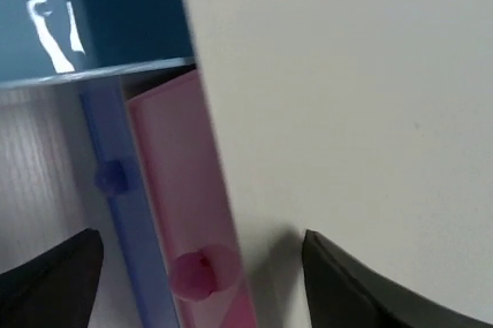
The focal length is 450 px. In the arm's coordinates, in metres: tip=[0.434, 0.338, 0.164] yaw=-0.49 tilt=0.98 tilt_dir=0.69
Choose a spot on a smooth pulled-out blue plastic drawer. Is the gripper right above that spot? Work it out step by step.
Smooth pulled-out blue plastic drawer: at (120, 176)
Spot straight below the gripper: (92, 216)
Error right in the picture ~ 0.005 m
Error up in the picture ~ 0.024 m
Picture right, in the arm's axes = (cos(yaw), sin(yaw)) = (cos(-0.49), sin(-0.49)) = (0.882, -0.471)
Picture up, in the arm's axes = (-sin(yaw), cos(yaw)) = (0.471, 0.882)
Move = error right * picture right + error up * picture up = 0.005 * (0.882, -0.471) + 0.024 * (0.471, 0.882) = (0.016, 0.019) m
New position = tip + move = (0.434, 0.338) + (0.016, 0.019) = (0.450, 0.357) m
Distance to move = sqrt(0.016**2 + 0.019**2) = 0.025 m
Lined up (within 0.02 m)? 0.025 >= 0.02, so no
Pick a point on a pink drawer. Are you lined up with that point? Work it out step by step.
Pink drawer: at (171, 122)
Spot straight below the gripper: (92, 216)
Error right in the picture ~ 0.001 m
Error up in the picture ~ 0.043 m
Picture right, in the arm's axes = (cos(yaw), sin(yaw)) = (cos(-0.49), sin(-0.49)) = (0.882, -0.471)
Picture up, in the arm's axes = (-sin(yaw), cos(yaw)) = (0.471, 0.882)
Move = error right * picture right + error up * picture up = 0.001 * (0.882, -0.471) + 0.043 * (0.471, 0.882) = (0.021, 0.037) m
New position = tip + move = (0.434, 0.338) + (0.021, 0.037) = (0.455, 0.375) m
Distance to move = sqrt(0.021**2 + 0.037**2) = 0.043 m
Lined up (within 0.02 m)? 0.043 >= 0.02, so no
